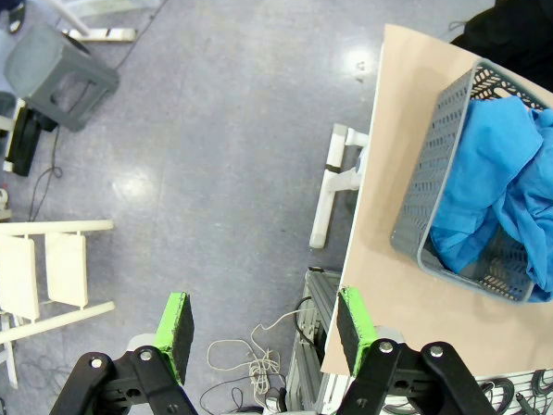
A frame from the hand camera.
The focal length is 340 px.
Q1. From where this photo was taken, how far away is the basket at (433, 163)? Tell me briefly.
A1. About 0.42 m from the camera.

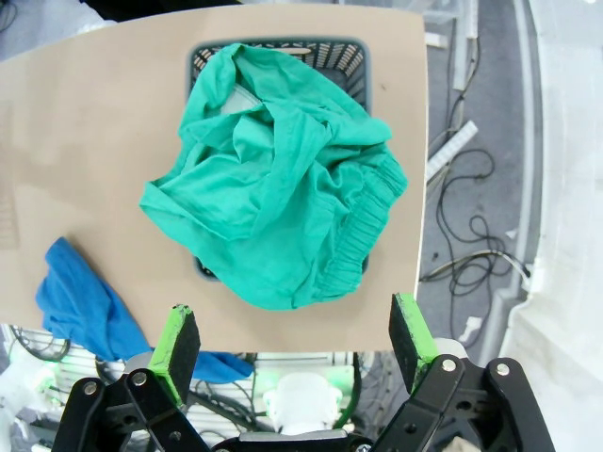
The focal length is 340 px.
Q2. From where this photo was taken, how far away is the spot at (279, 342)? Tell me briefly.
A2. About 0.59 m from the camera.

